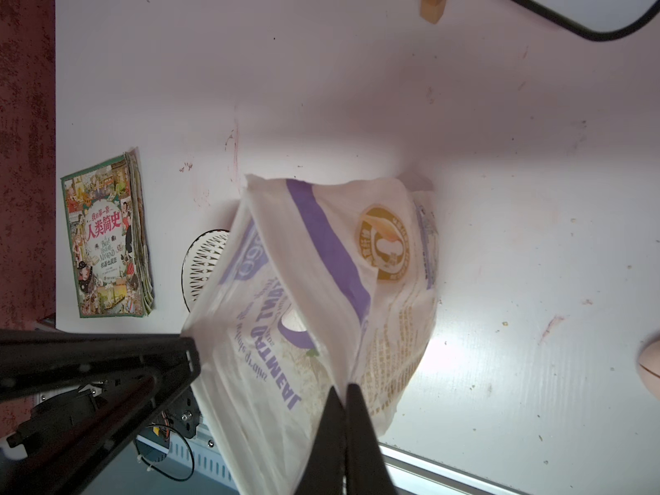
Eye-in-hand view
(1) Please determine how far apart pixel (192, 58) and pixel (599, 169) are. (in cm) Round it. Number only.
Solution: 48
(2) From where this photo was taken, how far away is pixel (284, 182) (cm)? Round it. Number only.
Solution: 10
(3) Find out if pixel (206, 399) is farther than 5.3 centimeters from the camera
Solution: yep
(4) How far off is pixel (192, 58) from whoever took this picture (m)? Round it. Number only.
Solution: 0.38
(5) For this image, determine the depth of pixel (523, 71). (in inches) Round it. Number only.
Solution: 10
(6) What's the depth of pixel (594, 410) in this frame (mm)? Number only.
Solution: 241
